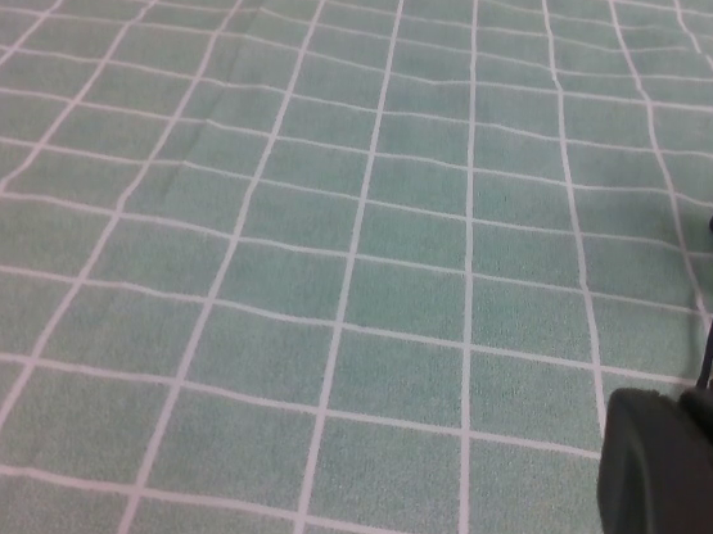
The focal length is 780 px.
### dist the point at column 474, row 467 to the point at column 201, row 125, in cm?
Around 21.8 cm

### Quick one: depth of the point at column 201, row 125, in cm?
Around 37.9 cm

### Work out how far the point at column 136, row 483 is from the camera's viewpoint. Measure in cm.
Around 23.3 cm

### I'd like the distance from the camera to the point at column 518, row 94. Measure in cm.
Around 43.1 cm

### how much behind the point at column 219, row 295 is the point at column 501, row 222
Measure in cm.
Around 5.0 cm

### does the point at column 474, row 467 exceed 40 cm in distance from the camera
No

